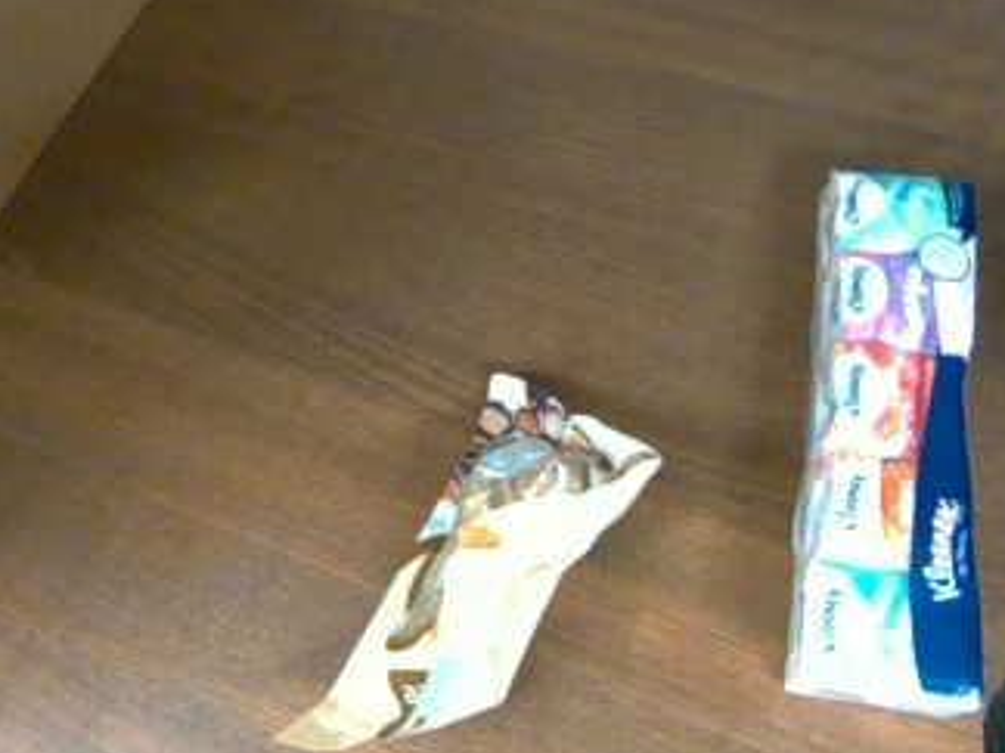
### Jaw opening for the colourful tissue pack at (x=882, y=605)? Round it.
Width-wise, the colourful tissue pack at (x=882, y=605) comes in at 7 cm.

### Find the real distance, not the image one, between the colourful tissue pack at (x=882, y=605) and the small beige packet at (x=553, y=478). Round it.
The distance separating the colourful tissue pack at (x=882, y=605) and the small beige packet at (x=553, y=478) is roughly 15 cm.

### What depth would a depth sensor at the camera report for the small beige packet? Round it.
The camera sees the small beige packet at a depth of 48 cm.

